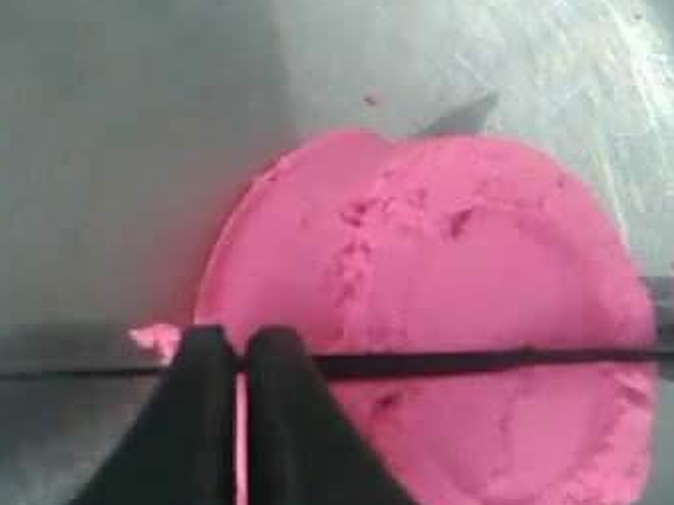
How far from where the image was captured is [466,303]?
14.0 centimetres

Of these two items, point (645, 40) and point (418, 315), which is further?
point (645, 40)

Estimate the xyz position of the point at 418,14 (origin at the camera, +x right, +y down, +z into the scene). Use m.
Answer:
(0.015, -0.044, 0.180)

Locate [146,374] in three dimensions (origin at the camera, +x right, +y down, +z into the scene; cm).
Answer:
(-2.7, 1.8, 14.2)

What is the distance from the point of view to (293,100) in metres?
0.162

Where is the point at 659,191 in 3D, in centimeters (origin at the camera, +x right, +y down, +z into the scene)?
(6.6, -1.3, 21.2)

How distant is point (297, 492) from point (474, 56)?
4.78 inches

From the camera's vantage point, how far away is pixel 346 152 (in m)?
0.153

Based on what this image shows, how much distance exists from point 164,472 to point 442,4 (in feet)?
0.404

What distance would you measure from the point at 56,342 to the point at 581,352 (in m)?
0.075

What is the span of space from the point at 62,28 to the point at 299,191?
43 mm

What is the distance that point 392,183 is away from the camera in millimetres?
137

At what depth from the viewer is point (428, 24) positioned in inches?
7.11

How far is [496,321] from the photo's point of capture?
143mm

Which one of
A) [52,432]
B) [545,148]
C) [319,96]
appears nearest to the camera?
[52,432]

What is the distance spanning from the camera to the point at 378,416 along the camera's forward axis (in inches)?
5.18

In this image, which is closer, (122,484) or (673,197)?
(122,484)

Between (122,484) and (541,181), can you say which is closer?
(122,484)

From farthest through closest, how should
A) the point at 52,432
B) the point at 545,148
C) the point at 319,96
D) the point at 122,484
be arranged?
the point at 545,148 > the point at 319,96 > the point at 52,432 > the point at 122,484

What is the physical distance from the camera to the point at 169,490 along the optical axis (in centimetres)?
8.2

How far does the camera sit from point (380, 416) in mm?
132

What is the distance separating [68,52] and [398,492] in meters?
0.086

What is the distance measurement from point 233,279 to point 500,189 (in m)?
0.041
